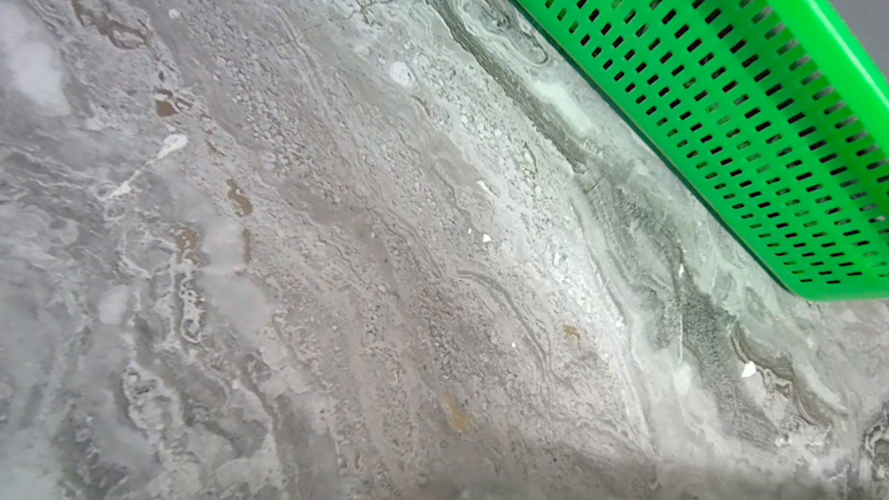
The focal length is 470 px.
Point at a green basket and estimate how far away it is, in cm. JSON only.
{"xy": [713, 42], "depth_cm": 18.0}
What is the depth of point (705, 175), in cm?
23.3
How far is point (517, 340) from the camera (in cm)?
18.6
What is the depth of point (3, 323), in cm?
11.9
